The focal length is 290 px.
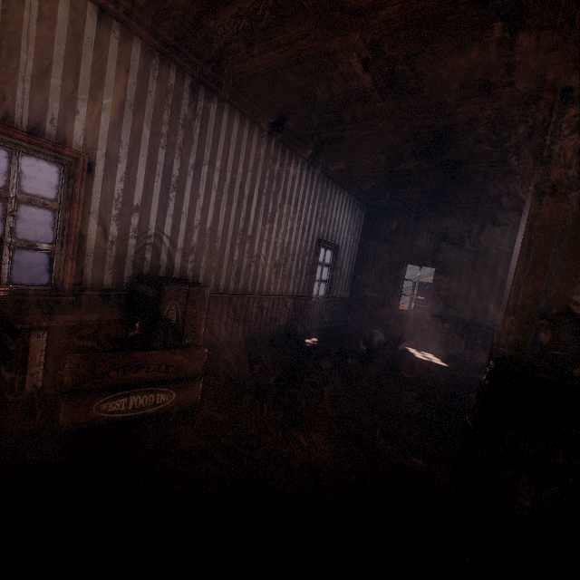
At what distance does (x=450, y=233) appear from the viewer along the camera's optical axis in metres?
7.61

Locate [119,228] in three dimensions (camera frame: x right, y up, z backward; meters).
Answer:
(-2.05, 0.73, -3.48)

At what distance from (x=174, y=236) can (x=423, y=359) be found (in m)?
5.65

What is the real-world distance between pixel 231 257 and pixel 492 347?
4.26 metres

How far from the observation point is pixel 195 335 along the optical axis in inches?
139

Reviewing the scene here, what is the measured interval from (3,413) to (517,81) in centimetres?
584

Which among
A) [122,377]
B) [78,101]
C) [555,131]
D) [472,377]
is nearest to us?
[122,377]

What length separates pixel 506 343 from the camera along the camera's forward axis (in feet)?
9.49

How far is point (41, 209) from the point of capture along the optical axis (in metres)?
11.7

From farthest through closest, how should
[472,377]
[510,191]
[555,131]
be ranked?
1. [510,191]
2. [472,377]
3. [555,131]

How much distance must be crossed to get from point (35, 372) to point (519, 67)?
215 inches

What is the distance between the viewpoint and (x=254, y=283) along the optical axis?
5559mm

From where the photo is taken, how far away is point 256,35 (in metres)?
3.20

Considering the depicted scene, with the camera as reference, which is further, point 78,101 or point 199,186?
point 199,186

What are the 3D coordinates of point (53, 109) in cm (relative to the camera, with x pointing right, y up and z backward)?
(-229, 175, -281)

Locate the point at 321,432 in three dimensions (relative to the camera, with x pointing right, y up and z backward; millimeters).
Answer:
(300, -1371, -2785)

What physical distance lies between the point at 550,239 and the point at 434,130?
2653 millimetres

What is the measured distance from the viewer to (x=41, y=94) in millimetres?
2723

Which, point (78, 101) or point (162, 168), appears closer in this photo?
point (78, 101)

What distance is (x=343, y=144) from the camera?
18.0ft

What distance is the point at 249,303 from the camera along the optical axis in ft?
18.1

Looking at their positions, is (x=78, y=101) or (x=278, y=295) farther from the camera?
(x=278, y=295)

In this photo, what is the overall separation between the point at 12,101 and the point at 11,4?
2.55ft
